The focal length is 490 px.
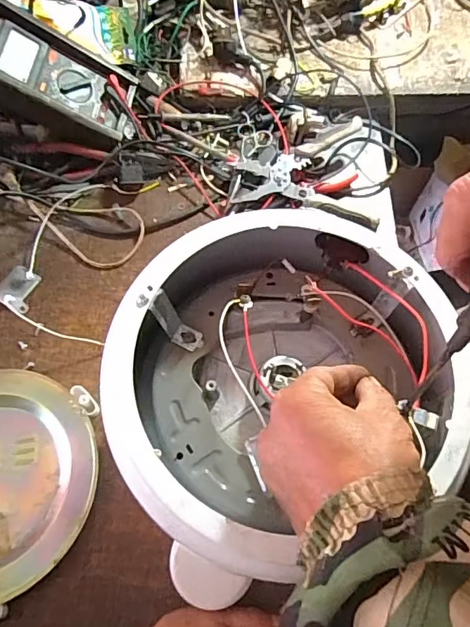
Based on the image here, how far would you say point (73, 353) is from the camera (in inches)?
20.79

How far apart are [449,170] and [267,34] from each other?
2.142 feet

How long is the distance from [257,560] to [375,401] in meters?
0.111

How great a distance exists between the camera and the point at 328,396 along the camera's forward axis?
0.892 feet

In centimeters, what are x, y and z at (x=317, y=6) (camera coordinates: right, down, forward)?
(11.8, -43.6, 67.2)

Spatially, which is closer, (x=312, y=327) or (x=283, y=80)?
(x=312, y=327)

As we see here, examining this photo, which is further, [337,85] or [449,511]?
[337,85]

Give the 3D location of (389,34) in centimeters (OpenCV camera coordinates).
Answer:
(22.9, -41.4, 70.2)

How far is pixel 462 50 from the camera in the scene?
68.8 cm

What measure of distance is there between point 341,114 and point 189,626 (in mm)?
626

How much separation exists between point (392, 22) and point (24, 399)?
2.360 ft

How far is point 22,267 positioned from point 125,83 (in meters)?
0.279

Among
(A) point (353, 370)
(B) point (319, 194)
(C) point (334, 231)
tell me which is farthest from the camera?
(B) point (319, 194)

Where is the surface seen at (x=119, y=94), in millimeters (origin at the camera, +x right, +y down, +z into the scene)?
(-147, -281, 615)

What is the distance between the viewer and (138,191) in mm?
620

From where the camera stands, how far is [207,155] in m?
0.629

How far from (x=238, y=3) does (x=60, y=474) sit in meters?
0.681

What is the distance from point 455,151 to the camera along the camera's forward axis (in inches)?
44.53

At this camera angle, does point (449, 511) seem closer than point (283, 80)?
Yes

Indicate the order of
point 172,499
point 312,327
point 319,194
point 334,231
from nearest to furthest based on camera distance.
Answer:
point 172,499 → point 334,231 → point 312,327 → point 319,194

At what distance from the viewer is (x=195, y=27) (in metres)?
0.690

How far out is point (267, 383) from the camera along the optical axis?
0.369 meters

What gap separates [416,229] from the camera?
138.8 centimetres
